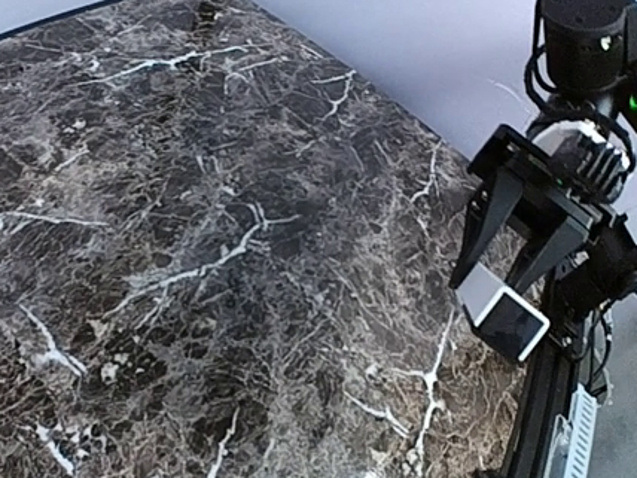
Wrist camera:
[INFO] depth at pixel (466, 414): 46.3 cm
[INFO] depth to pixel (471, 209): 34.4 cm
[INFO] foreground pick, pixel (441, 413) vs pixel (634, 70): pixel (634, 70)
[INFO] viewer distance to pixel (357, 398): 41.8 cm
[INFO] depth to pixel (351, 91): 73.2 cm
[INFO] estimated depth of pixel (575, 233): 29.5 cm
